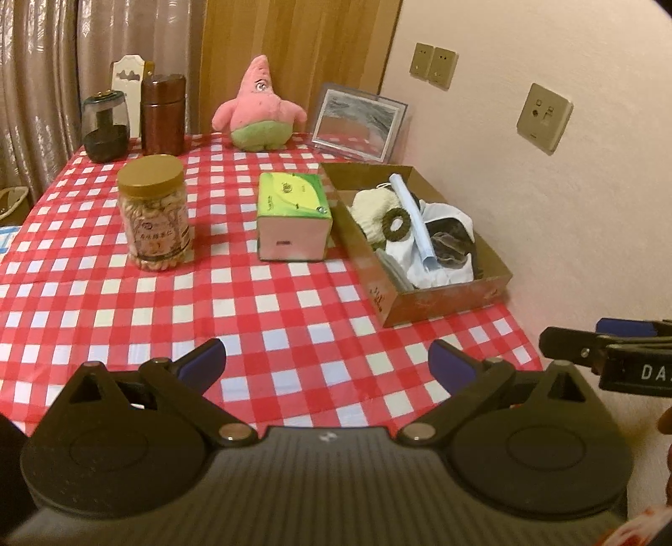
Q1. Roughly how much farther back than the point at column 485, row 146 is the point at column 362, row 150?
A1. About 25.5 cm

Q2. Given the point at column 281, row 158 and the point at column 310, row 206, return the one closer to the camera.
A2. The point at column 310, row 206

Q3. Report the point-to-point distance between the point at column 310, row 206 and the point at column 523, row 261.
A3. About 34.6 cm

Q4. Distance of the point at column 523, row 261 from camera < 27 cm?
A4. Nope

